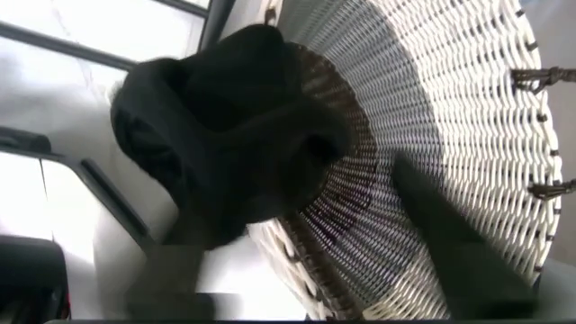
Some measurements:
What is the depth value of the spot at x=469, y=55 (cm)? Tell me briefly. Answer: The camera sees the spot at x=469, y=55 at a depth of 32.8 centimeters.
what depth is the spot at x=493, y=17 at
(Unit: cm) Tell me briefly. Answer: The z-distance from the camera to the spot at x=493, y=17 is 28.8 centimeters.
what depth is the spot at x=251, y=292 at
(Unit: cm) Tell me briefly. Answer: Along the camera's viewing axis, the spot at x=251, y=292 is 66.4 centimeters out.
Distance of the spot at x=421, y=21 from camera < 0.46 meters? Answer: Yep.
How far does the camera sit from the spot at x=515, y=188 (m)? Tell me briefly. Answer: Relative to the camera, the spot at x=515, y=188 sits at a depth of 0.344 meters.
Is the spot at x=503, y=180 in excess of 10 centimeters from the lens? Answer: Yep.
